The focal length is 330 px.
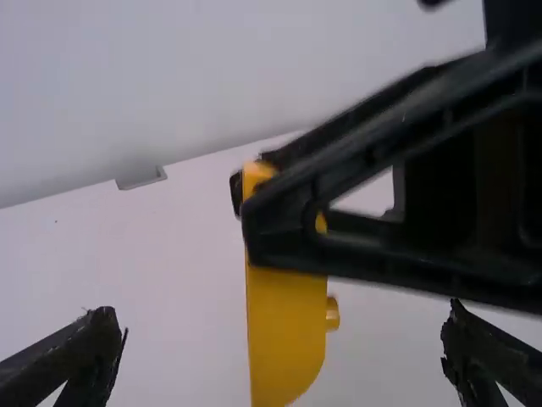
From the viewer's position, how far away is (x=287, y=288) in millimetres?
84

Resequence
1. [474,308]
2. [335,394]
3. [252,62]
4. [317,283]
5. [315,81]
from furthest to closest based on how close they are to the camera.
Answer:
[315,81] > [252,62] > [474,308] > [335,394] > [317,283]

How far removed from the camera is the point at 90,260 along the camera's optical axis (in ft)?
1.157

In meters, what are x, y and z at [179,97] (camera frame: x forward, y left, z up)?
(0.460, 0.138, 0.152)

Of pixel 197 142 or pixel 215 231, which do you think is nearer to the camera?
pixel 215 231

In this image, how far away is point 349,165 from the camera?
2.62 inches

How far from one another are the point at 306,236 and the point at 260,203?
1.2 centimetres

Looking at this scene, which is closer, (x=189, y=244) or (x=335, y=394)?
(x=335, y=394)

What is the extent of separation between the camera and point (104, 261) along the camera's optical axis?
0.354 m

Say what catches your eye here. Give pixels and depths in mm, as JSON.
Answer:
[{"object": "back wall", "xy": [254, 69], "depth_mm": 494}, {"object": "yellow block", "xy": [287, 340], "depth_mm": 88}]

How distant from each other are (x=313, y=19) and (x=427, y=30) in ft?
0.932

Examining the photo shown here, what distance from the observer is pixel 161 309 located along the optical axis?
1.049 ft

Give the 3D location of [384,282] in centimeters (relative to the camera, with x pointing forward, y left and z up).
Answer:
(7.3, -2.4, -1.7)

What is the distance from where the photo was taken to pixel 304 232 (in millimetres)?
69

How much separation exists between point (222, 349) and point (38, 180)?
33.5cm

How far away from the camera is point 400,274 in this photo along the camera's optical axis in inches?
2.81

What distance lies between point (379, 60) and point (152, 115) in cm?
42.9

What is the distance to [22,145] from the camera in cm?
39.3
